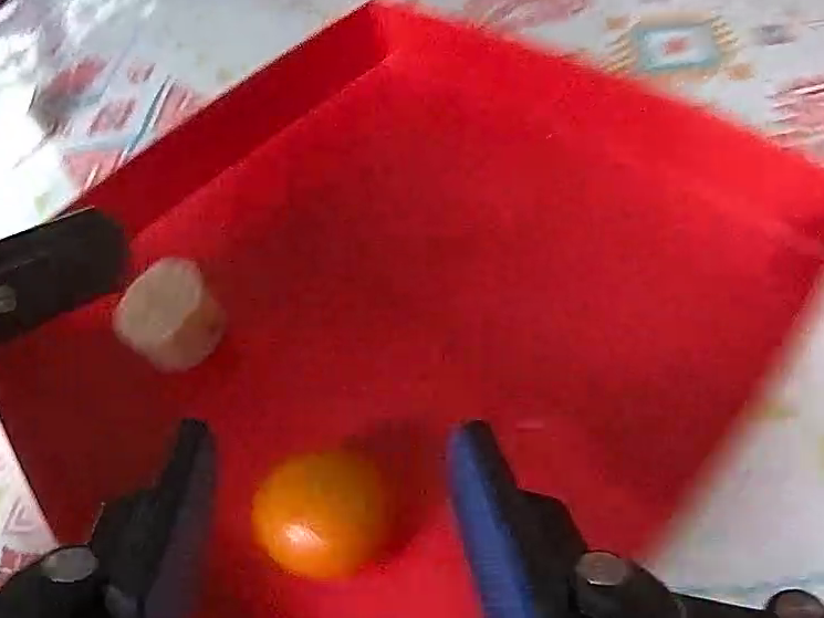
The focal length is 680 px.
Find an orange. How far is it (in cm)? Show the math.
Location: (317, 507)
Edge pixels: (252, 519), (390, 511)
Span in pixels = √((390 − 252)² + (519 − 511)²) = 138 px
True span ≈ 3.4 cm
Depth = focal length × true span / span in pixels = 680 × 3.4 / 138 = 16.8 cm
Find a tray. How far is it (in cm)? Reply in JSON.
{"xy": [435, 222], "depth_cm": 24.3}
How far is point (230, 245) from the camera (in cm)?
26.4
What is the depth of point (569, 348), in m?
0.193
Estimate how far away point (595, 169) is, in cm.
23.8
